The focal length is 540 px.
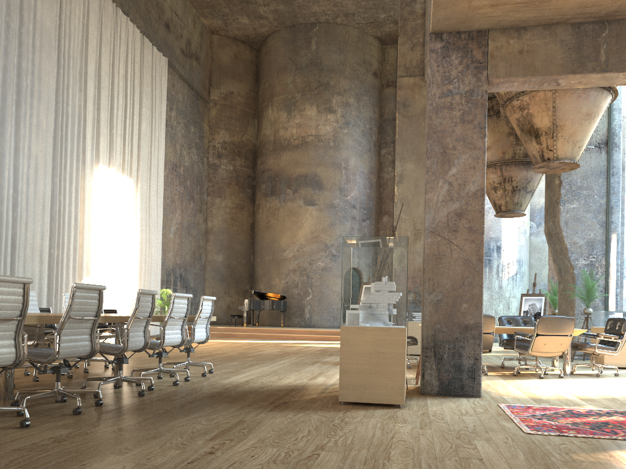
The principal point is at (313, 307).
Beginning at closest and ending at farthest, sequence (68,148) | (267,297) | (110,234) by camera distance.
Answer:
1. (68,148)
2. (110,234)
3. (267,297)

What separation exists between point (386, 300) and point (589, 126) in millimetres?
20477

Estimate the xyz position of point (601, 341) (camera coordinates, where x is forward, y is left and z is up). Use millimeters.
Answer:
(8530, -4576, -540)

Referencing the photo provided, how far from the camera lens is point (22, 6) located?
10589mm

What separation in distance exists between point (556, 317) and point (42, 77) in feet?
35.8

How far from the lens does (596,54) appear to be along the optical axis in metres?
5.41

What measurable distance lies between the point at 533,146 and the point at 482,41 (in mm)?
4782

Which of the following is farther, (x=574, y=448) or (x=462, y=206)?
(x=462, y=206)

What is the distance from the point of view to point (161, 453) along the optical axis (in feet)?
10.1

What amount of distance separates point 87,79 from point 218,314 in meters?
9.99

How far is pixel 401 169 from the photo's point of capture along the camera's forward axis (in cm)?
1265

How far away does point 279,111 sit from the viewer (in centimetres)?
2022

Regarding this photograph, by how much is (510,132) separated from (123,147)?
33.1 ft

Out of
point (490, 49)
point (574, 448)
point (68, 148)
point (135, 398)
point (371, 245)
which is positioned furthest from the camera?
point (371, 245)

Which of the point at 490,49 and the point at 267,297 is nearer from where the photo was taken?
the point at 490,49

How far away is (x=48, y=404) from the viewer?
4.56 meters

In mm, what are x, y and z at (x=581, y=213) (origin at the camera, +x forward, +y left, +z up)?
(11438, -5707, 1996)

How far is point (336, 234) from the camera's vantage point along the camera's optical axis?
19.7 metres

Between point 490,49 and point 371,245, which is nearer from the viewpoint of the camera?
point 490,49

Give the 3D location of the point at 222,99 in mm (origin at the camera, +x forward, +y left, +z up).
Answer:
(20852, 3500, 8052)

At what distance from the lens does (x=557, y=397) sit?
5.70 metres

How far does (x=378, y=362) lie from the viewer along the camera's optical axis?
4.85m

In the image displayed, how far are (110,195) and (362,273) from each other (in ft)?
125
